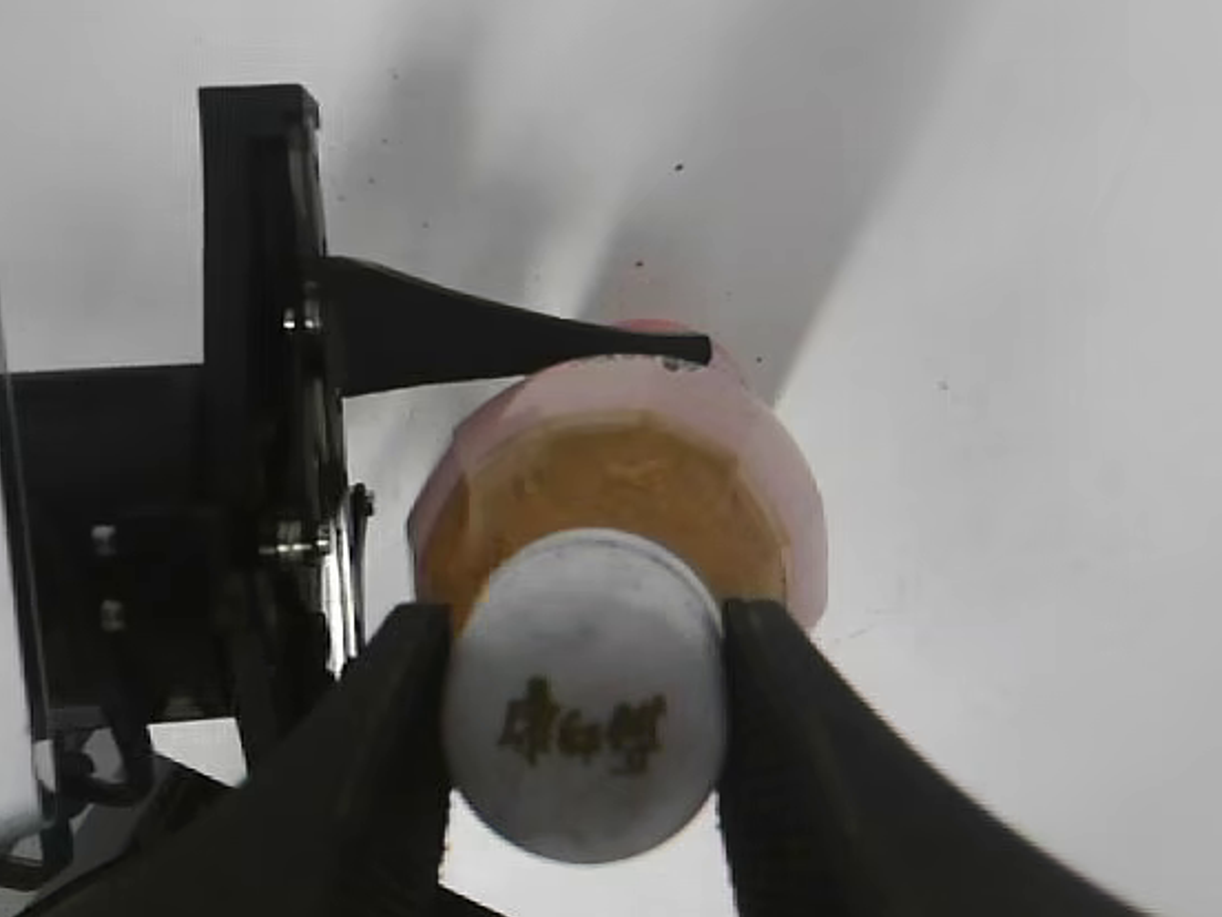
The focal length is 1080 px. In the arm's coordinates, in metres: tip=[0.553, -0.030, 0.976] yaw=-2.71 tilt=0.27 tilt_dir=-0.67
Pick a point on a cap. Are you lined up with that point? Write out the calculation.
Cap: pixel (585, 725)
Going straight down, the gripper lands at: (590, 684)
Offset right in the image ≈ 0.002 m
Offset up in the image ≈ 0.004 m
Image right, in the arm's axes = (cos(yaw), sin(yaw)) = (cos(-2.71), sin(-2.71)) = (-0.908, -0.418)
Image up, in the arm's axes = (-sin(yaw), cos(yaw)) = (0.418, -0.908)
Move = offset right · image right + offset up · image up = 0.002 · (-0.908, -0.418) + 0.004 · (0.418, -0.908) = (0.000, -0.004) m
New position = tip + move = (0.553, -0.030) + (0.000, -0.004) = (0.553, -0.034) m
Length of the move = √(0.000² + (-0.004)²) = 0.004 m
Lined up (within 0.02 m)? 0.004 < 0.02, so yes
